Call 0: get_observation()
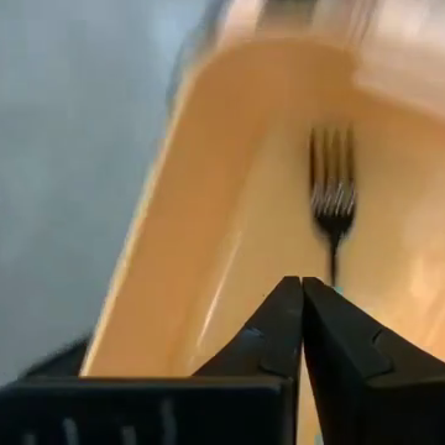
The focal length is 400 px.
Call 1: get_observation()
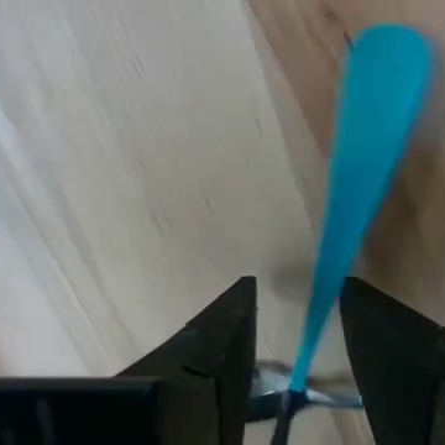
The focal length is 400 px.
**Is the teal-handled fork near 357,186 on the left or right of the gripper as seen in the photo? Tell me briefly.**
The teal-handled fork near 357,186? right.

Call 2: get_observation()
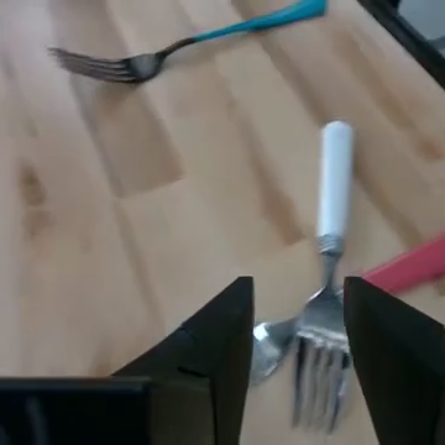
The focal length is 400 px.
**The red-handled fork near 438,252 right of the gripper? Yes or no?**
yes

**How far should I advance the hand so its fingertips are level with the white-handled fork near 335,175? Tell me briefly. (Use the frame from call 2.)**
About 0.122 m along the axis.

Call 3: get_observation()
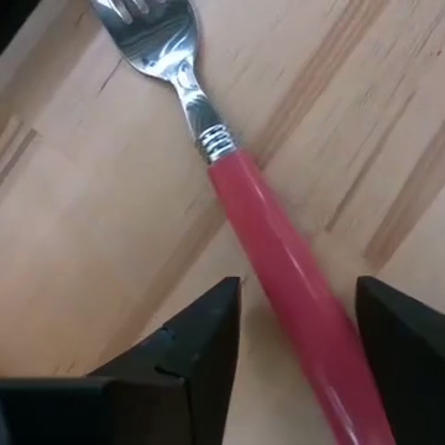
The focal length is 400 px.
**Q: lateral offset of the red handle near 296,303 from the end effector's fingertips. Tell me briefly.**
Best guess: 0.003 m to the left.

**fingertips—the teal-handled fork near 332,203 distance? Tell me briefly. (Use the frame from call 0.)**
0.099 m.

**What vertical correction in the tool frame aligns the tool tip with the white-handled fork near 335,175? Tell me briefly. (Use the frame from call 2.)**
Approximately 0.006 m up.

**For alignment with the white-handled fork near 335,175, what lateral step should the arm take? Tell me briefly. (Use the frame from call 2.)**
0.027 m to the right.

